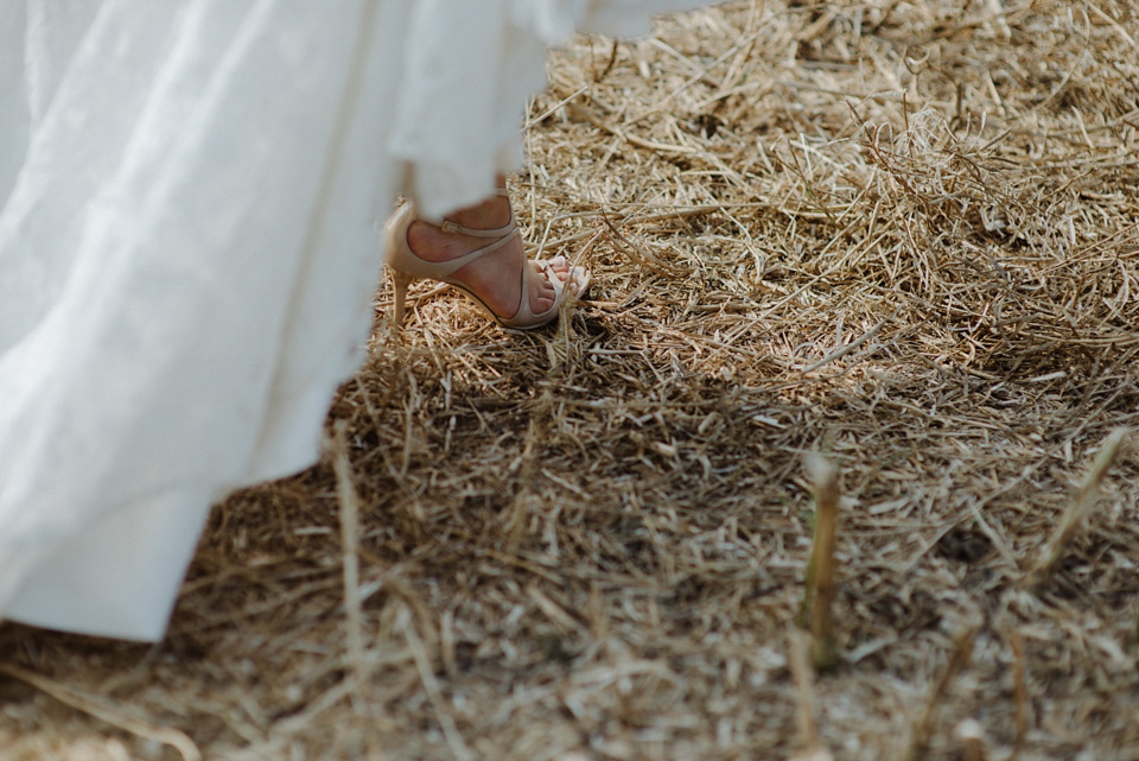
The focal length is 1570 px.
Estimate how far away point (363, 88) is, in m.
1.221
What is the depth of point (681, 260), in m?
1.818
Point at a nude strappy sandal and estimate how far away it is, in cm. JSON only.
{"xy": [445, 268], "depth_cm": 159.7}
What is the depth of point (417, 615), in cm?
131.0
